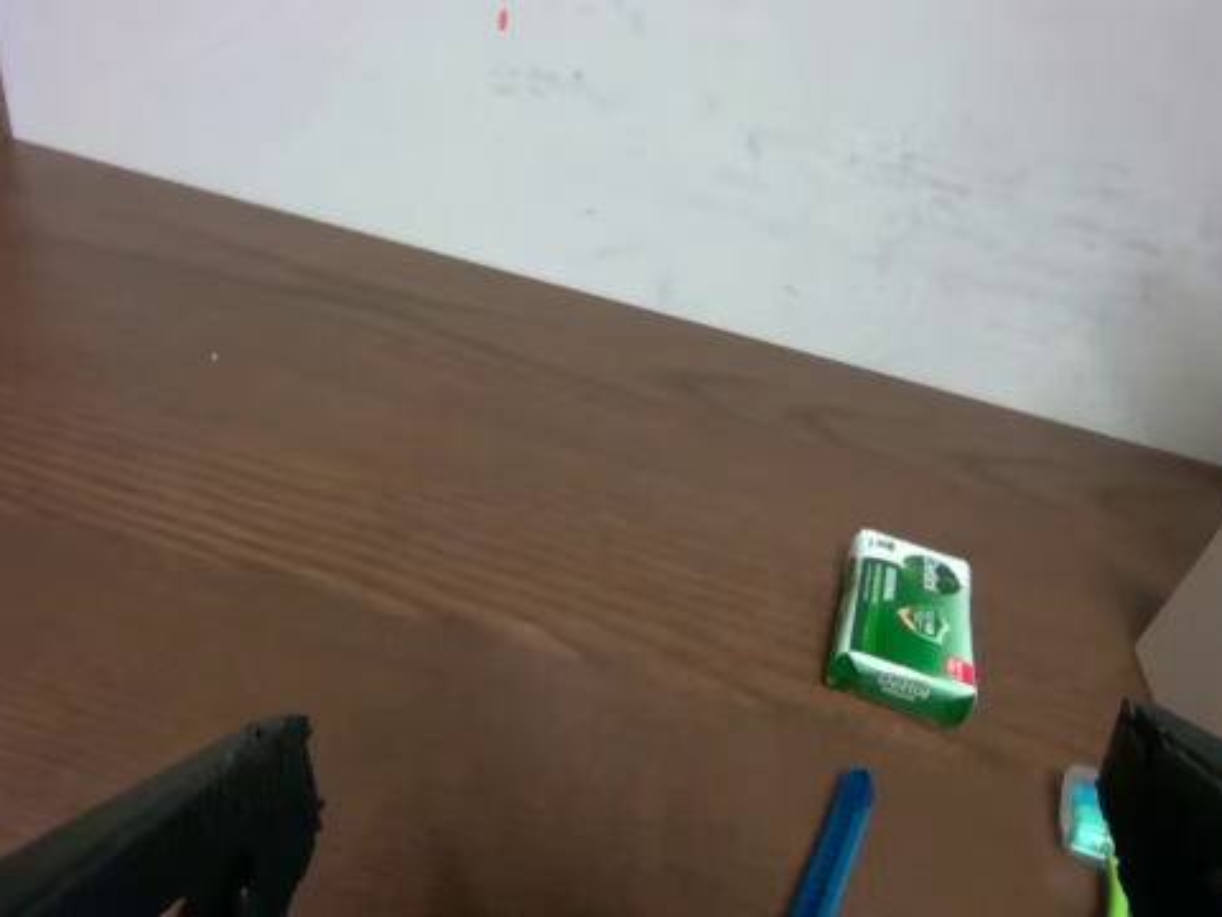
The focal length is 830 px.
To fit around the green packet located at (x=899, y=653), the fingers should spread 55mm.
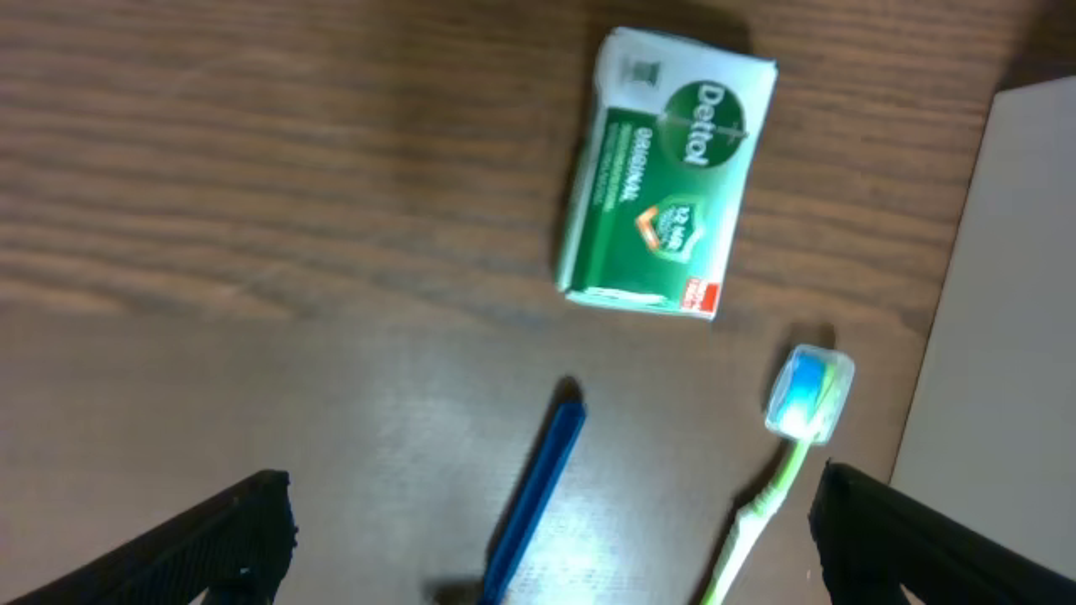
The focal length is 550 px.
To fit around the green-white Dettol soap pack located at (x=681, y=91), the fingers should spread 54mm.
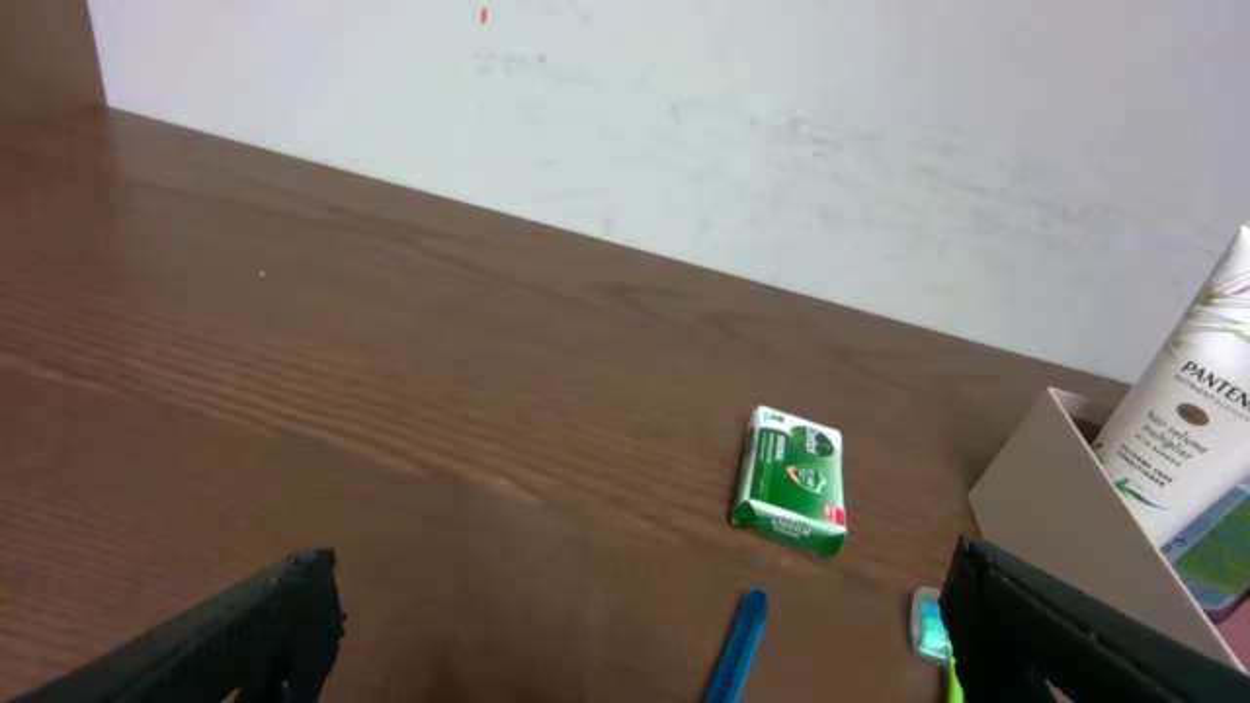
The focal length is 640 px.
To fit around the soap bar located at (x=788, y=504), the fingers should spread 56mm.
